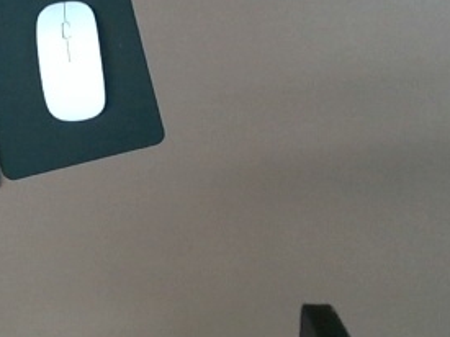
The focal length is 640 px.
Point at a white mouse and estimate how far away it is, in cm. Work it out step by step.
Pixel: (69, 40)
Edge pixels: (62, 1), (77, 120)
Size in the image = sqrt((77 - 62)**2 + (120 - 1)**2) = 120 px
True size ~ 11.3 cm
Distance from the camera = focal length * true size / size in the image = 640 * 11.3 / 120 = 60.3 cm
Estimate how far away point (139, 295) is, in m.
0.640
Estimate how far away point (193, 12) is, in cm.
61.1
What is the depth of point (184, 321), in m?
0.643
